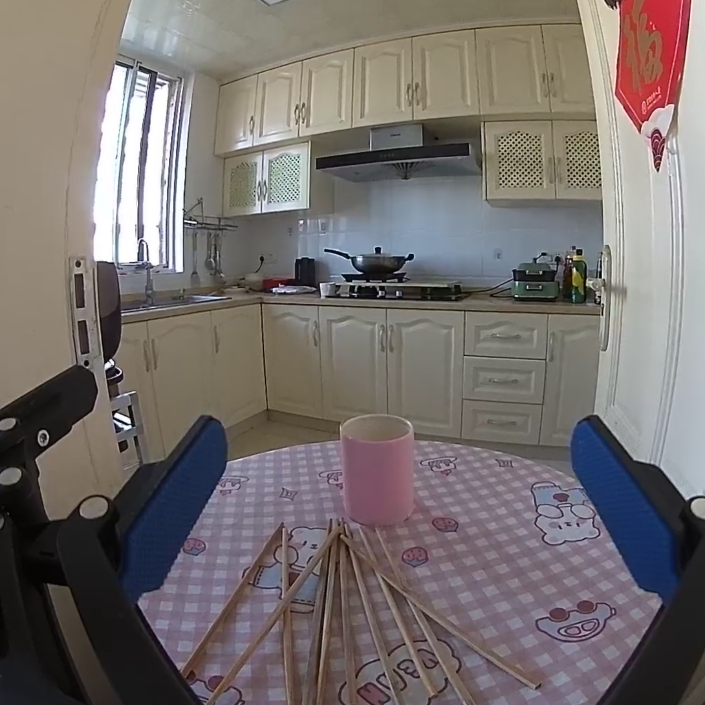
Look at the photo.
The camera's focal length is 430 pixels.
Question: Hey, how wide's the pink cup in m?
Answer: 0.08

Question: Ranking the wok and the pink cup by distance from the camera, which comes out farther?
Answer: wok

